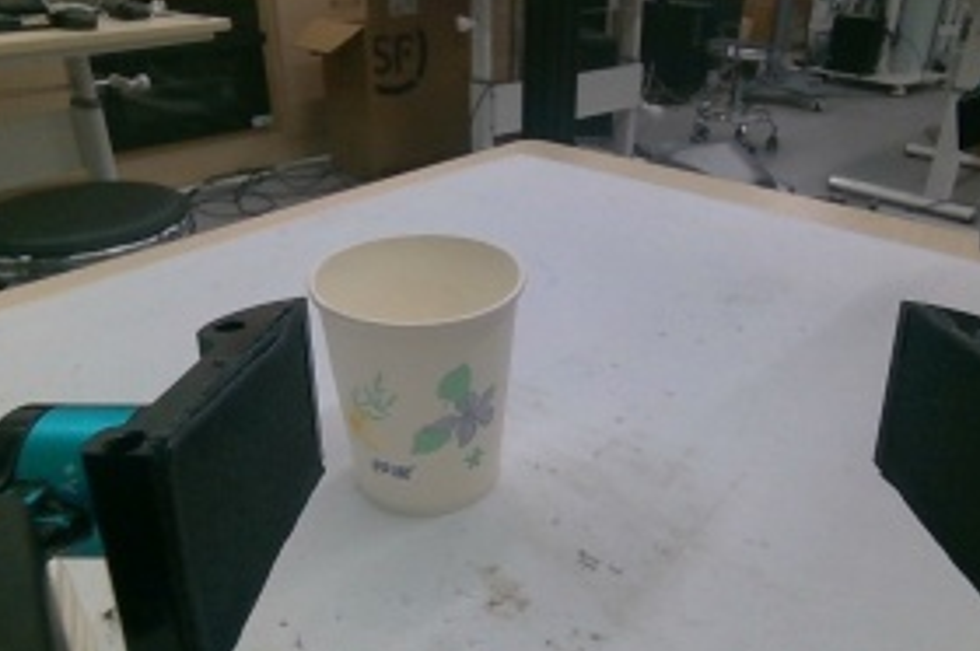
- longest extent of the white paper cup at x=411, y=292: 0.3ft
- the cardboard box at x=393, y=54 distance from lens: 7.9ft
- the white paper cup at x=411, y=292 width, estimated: 0.2ft
